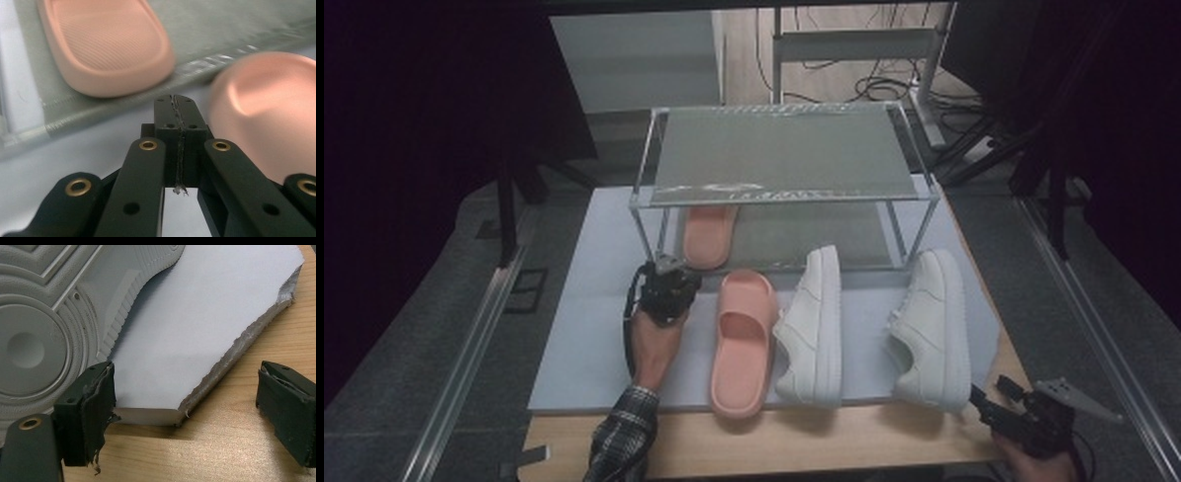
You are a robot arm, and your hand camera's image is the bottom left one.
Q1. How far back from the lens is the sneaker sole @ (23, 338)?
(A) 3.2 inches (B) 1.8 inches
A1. (A) 3.2 inches

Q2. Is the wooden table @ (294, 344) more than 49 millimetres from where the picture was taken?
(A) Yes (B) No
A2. (A) Yes

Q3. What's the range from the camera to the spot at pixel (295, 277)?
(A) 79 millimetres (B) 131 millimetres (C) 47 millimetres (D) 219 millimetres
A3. (B) 131 millimetres

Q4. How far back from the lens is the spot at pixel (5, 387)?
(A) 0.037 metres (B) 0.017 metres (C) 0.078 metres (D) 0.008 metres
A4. (C) 0.078 metres

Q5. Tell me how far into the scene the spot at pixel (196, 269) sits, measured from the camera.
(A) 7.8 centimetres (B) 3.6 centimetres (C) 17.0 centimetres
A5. (C) 17.0 centimetres

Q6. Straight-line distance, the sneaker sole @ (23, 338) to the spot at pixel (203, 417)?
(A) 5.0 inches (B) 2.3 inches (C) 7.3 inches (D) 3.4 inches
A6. (D) 3.4 inches

